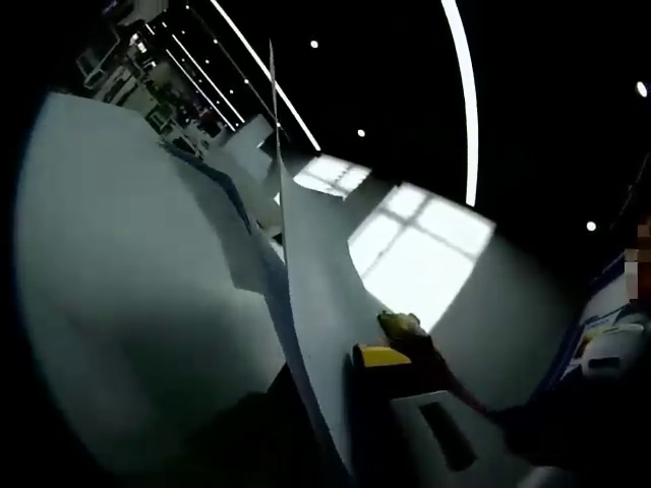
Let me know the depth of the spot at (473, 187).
It's 2.1 meters away.
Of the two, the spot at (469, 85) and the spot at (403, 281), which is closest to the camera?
The spot at (469, 85) sits closer.
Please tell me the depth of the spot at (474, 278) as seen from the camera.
Maybe 2.3 meters.
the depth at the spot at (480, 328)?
Approximately 2.0 meters.
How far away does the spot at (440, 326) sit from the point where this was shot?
I'd estimate 2.2 meters.
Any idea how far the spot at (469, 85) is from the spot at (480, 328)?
approx 2.5 meters
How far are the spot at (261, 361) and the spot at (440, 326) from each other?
Best guess: 2.5 meters.
